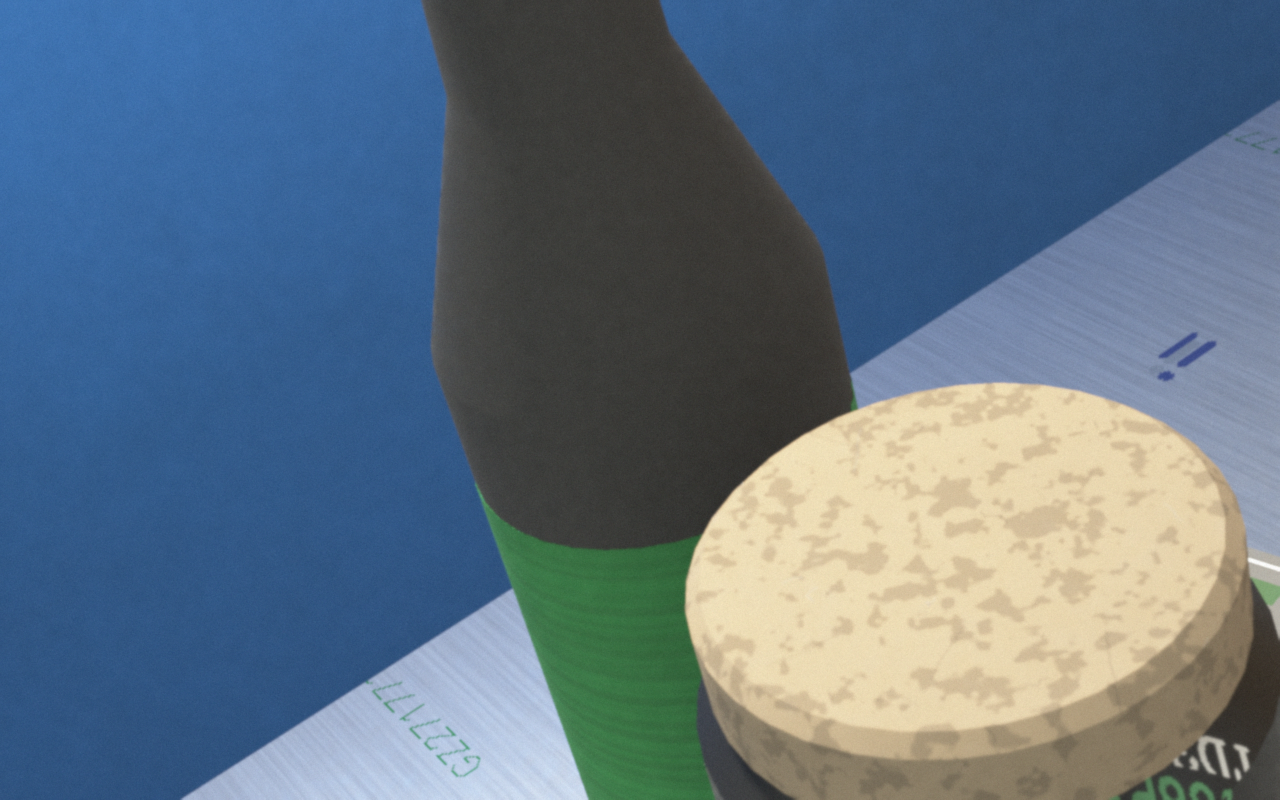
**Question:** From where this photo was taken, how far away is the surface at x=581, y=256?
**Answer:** Roughly 28.1 centimetres.

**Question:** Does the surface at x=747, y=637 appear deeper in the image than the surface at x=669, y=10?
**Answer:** No.

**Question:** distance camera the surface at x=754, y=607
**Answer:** Roughly 23.4 centimetres.

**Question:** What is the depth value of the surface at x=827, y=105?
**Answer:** Roughly 67.5 centimetres.

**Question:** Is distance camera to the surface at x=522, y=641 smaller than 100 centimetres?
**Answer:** Yes.

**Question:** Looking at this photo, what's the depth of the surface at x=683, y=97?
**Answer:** Roughly 28.5 centimetres.

